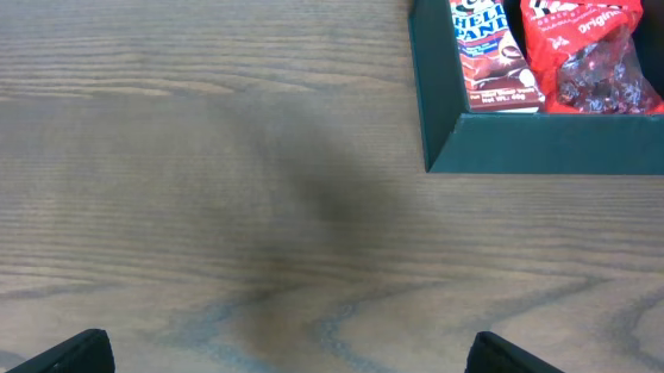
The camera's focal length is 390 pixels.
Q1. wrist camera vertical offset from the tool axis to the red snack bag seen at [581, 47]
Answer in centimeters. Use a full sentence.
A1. In the end effector frame, the vertical misalignment between the approach axis and the red snack bag seen at [581, 47] is 5.8 centimetres up.

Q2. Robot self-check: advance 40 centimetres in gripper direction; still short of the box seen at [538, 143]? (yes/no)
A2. No

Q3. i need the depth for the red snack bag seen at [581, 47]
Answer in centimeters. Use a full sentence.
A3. In camera coordinates, the red snack bag seen at [581, 47] has a depth of 31.1 centimetres.

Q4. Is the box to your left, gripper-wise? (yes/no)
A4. No

